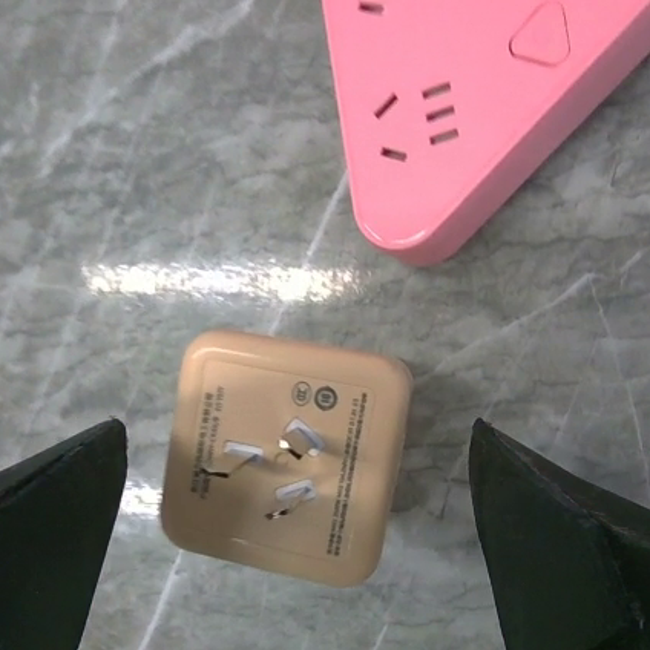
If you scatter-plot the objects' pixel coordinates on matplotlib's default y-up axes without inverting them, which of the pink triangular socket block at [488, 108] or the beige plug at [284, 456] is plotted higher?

The beige plug.

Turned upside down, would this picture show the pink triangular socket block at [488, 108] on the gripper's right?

No.

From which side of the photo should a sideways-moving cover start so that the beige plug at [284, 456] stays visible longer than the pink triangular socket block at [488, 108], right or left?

Right.

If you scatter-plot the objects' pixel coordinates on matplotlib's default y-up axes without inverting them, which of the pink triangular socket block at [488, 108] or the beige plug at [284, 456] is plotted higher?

The beige plug.

